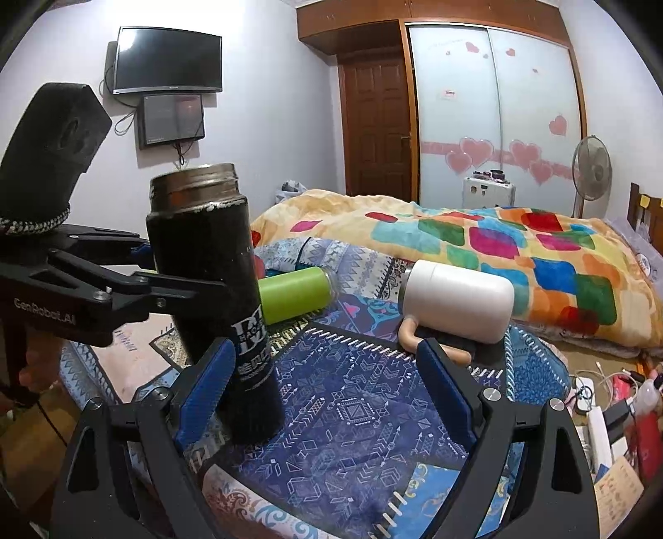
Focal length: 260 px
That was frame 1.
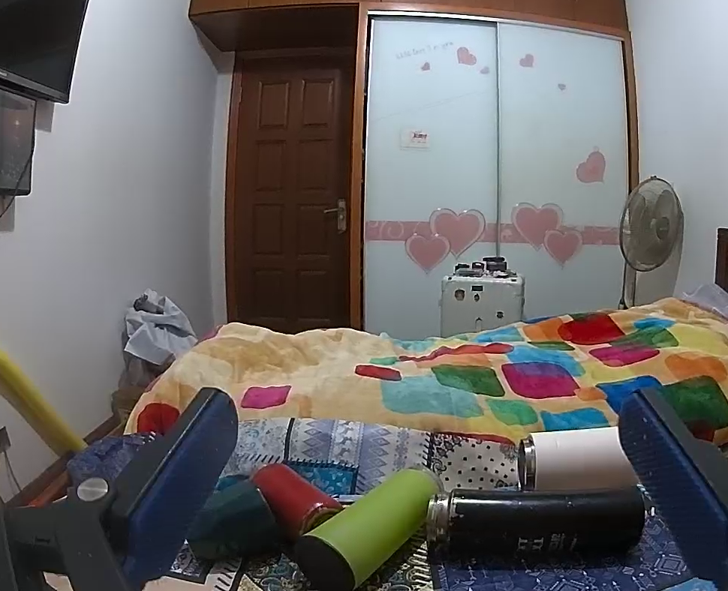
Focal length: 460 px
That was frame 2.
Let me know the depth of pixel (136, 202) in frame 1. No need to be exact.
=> 102 cm
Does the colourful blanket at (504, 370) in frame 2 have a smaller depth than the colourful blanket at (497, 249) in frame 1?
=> no
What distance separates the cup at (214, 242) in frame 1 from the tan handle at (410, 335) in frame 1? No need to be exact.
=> 24 cm
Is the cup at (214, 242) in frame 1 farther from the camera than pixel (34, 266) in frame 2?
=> no
